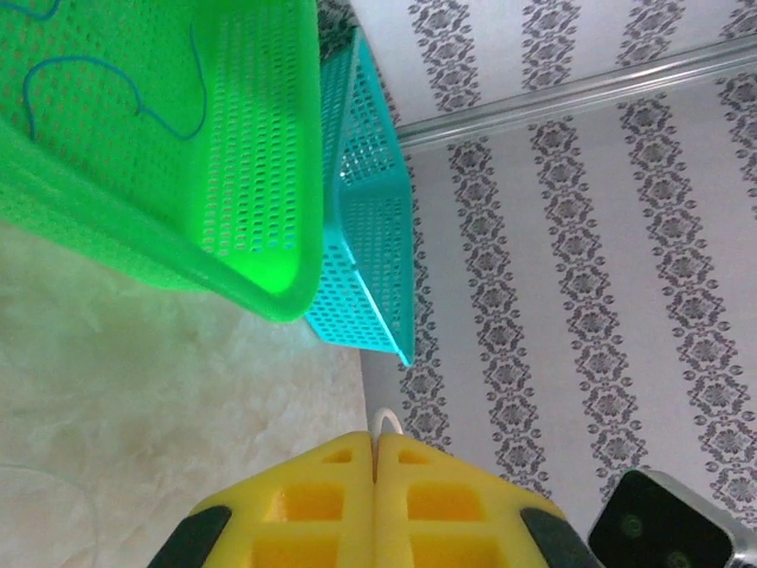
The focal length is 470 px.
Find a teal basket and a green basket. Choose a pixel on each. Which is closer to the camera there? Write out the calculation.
Teal basket: at (361, 310), depth ≈ 46.5 cm
Green basket: at (217, 212), depth ≈ 34.5 cm
Depths: 34.5 < 46.5
Closer: green basket
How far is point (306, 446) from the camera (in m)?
0.479
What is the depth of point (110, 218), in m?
0.157
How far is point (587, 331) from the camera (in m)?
0.679
